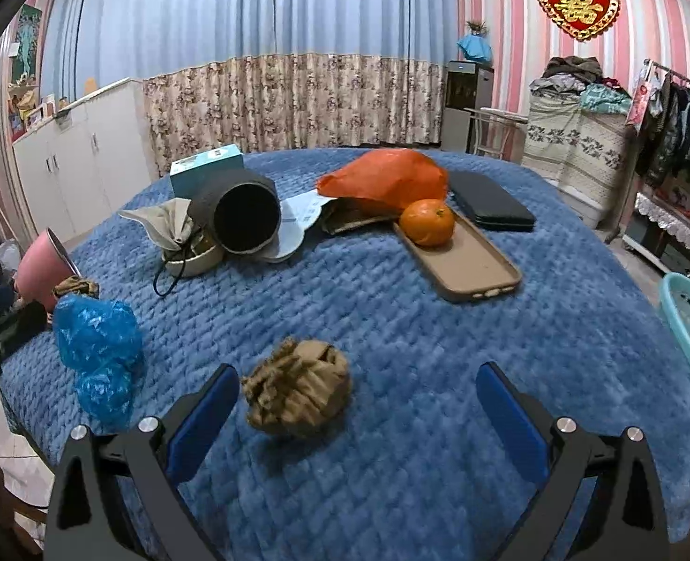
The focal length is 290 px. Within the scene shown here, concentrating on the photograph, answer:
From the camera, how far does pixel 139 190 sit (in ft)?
4.524

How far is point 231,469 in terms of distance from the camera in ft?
0.345

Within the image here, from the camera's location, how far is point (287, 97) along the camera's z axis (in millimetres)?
2010

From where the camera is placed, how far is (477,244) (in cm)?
24.6

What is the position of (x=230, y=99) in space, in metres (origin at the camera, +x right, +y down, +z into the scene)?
(-0.902, -1.398, 1.800)

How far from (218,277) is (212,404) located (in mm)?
152

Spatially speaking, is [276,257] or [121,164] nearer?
[276,257]

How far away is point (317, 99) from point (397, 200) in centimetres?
241.9

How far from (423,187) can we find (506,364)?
0.180 metres

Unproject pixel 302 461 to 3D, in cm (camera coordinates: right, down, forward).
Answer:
(-2.0, 8.1, 11.1)

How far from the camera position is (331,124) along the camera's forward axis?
7.687ft

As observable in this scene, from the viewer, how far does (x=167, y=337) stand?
166mm

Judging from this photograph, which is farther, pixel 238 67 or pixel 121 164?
pixel 238 67

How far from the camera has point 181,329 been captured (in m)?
0.172

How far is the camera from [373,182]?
0.823ft

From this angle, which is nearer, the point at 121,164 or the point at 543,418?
the point at 543,418

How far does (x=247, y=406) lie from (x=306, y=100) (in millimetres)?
2542

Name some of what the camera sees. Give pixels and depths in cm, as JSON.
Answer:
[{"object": "crumpled paper ball", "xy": [298, 388], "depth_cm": 10.9}]
